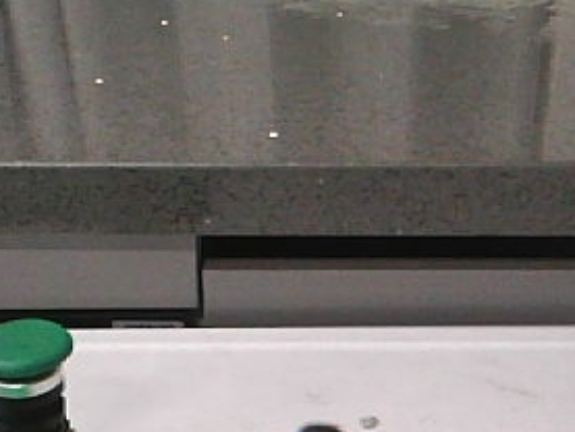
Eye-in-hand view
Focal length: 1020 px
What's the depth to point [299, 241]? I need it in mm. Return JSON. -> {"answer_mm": 561}
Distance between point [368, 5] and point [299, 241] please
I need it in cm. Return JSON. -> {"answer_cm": 42.4}
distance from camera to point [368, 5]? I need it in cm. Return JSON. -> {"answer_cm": 92.7}
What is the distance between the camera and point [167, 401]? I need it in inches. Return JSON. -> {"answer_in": 19.6}
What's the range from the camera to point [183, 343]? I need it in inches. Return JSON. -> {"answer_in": 21.6}
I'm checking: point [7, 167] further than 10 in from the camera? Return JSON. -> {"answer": true}
